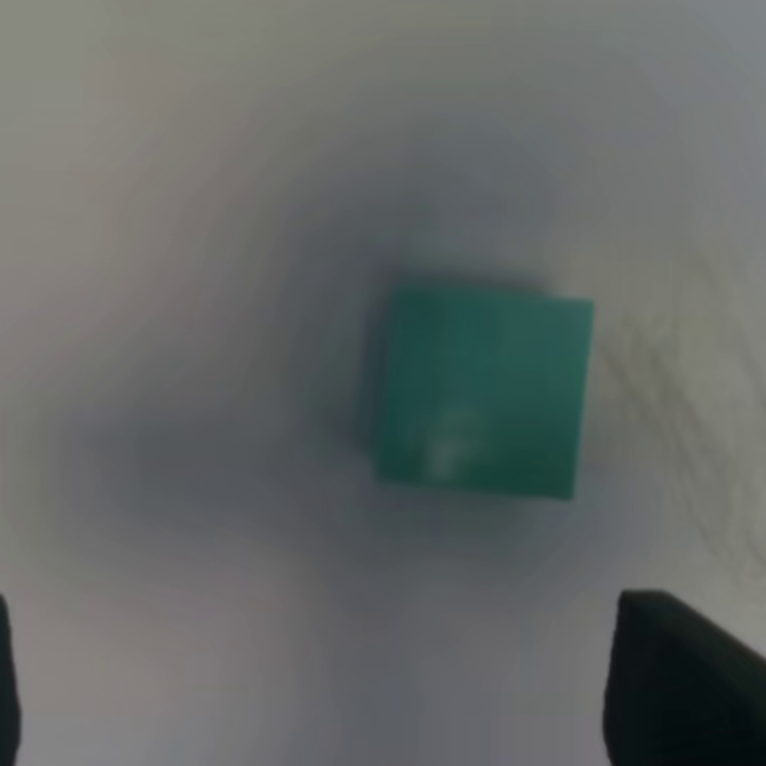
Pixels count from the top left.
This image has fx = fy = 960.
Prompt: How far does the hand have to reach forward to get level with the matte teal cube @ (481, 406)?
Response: 7.7 cm

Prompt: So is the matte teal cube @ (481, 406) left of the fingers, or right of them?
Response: right

